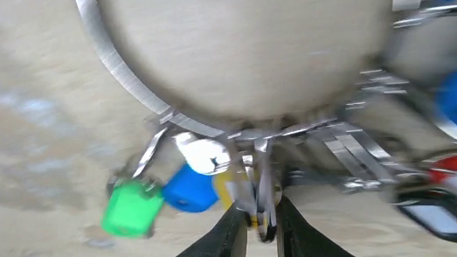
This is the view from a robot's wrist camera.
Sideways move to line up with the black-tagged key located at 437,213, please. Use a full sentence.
Seen from the wrist camera, the black-tagged key located at 437,213 is offset from the fingertips by 2.8 in right.
